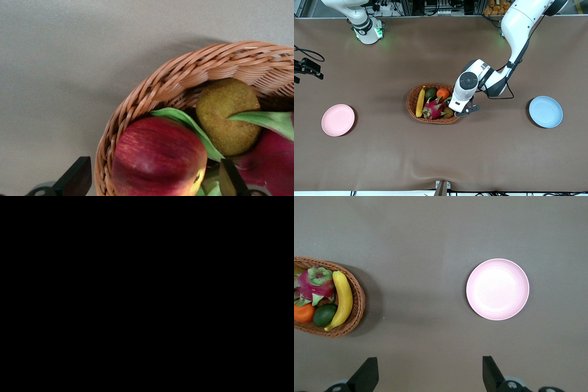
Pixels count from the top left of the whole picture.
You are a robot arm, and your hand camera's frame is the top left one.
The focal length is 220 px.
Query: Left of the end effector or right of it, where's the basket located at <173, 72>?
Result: Easy: right.
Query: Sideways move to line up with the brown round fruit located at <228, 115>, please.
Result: From here, 5.7 cm to the right.
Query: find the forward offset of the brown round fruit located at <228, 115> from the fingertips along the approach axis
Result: Around 1.5 cm forward.
